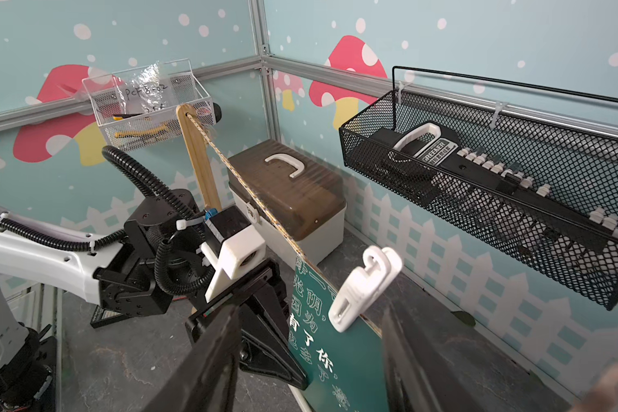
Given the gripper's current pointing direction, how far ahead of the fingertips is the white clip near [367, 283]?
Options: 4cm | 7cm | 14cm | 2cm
4cm
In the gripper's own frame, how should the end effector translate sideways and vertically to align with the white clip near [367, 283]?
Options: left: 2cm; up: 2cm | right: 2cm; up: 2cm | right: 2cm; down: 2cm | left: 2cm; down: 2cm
right: 2cm; down: 2cm
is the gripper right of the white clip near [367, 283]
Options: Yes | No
No
